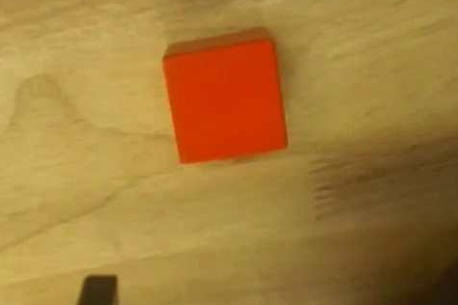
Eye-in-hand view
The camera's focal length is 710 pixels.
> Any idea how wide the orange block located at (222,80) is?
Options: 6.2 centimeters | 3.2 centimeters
3.2 centimeters
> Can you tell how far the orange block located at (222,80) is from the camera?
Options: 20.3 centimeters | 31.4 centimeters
20.3 centimeters
